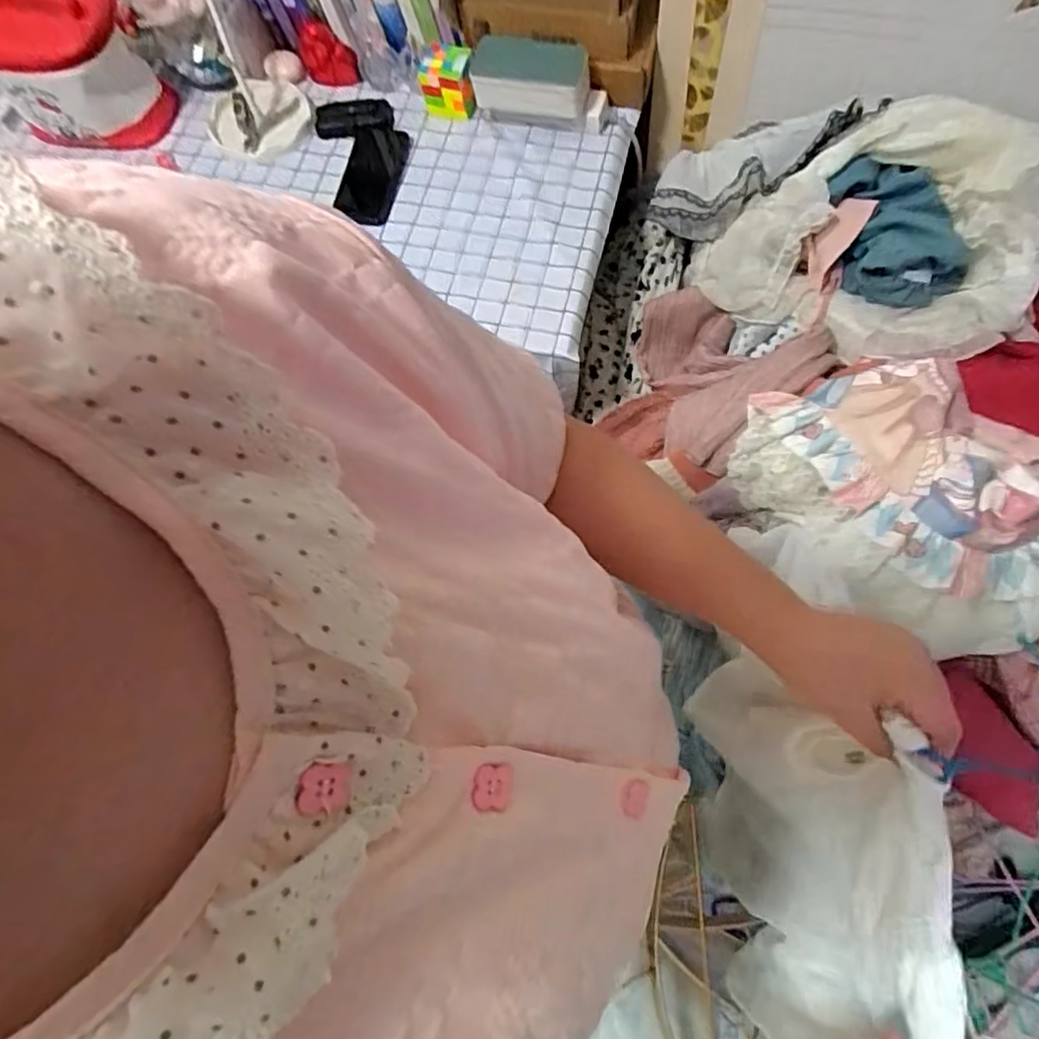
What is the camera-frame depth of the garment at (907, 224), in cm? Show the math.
Edges: (898, 164), (899, 309)
Real span across the view ≈ 18.9 cm
Span in the image = √((899 − 898)² + (309 − 164)²) = 145 px
Focal length ≈ 610 px
Distance = focal length × real span ÷ span in the image = 610 × 18.9 ÷ 145 = 79.5 cm
